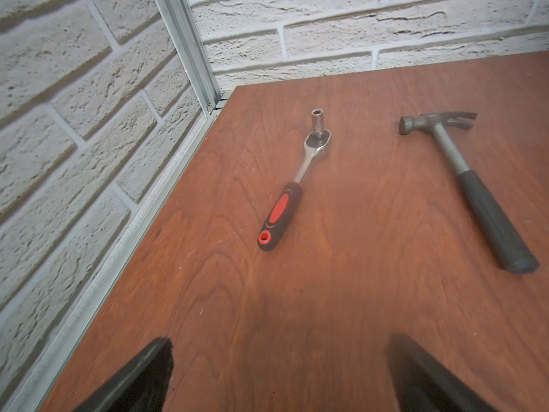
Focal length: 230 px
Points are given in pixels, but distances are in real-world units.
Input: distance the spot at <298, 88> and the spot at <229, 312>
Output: 33.0 cm.
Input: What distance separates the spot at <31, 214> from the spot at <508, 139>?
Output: 45.5 cm.
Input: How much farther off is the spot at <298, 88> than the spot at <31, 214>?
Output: 15.1 cm.
